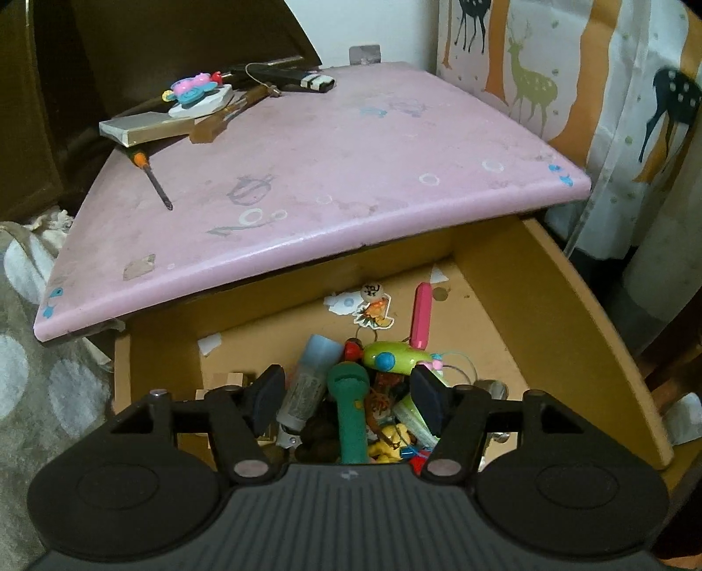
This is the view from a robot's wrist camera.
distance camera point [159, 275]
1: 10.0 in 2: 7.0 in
2
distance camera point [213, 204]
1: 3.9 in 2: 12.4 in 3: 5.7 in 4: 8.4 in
4
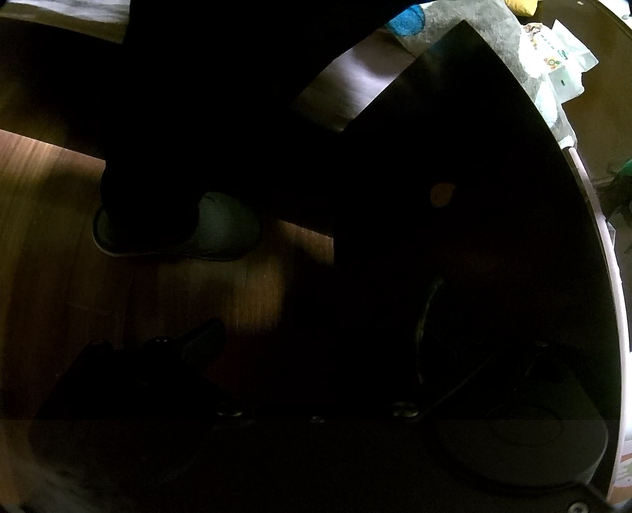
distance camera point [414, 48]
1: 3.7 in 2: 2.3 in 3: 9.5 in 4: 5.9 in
3
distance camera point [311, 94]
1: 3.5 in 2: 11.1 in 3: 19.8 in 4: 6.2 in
2
